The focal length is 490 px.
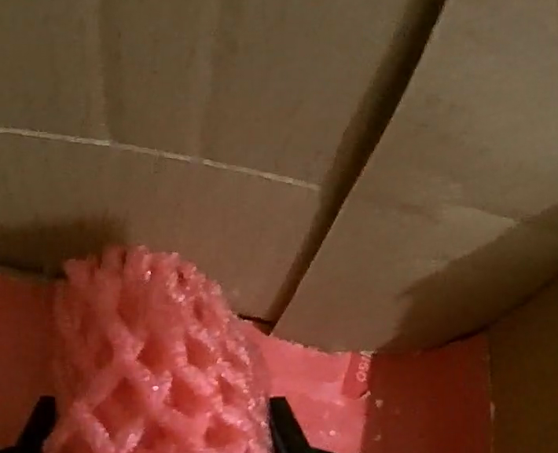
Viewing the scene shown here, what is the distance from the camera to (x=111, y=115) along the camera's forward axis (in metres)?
0.088

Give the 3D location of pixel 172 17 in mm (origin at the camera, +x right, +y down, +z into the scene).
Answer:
(-15, -34, 71)

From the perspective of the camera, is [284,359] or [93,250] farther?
[284,359]

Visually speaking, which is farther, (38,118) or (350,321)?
(350,321)

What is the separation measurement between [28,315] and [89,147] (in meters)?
0.074

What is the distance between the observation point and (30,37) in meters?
0.072

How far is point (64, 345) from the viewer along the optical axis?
0.087 m

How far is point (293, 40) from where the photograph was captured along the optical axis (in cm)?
7.3

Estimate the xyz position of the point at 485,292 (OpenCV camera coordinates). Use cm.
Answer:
(5.9, 1.6, 12.7)

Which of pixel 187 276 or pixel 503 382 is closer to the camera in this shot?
pixel 187 276

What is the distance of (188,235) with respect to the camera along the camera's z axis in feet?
0.393

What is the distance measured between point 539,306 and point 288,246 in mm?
75

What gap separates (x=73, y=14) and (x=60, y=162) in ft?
0.136

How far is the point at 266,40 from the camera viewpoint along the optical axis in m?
0.073

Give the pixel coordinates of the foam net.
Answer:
(161,410)

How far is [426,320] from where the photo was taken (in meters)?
0.143

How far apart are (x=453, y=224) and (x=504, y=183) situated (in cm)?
1.7

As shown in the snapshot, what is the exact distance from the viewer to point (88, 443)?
69 millimetres
